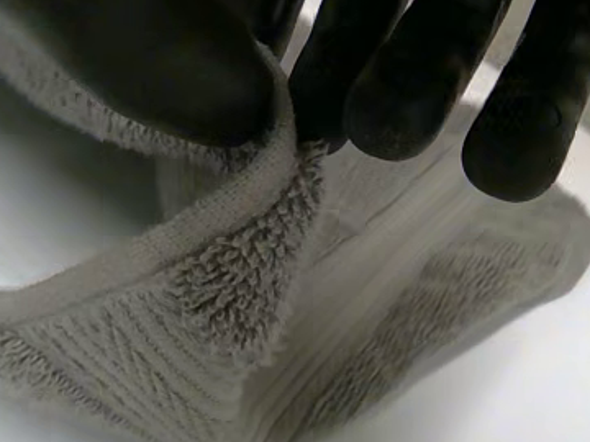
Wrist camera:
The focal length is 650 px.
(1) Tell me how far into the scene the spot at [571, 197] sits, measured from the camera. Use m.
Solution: 0.44 meters
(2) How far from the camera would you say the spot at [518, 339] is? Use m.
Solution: 0.34 meters
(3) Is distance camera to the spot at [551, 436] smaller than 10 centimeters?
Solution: no
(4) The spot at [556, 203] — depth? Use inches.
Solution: 16 inches
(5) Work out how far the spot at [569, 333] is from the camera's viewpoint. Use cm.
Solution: 36 centimeters
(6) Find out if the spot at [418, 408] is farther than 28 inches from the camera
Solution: no
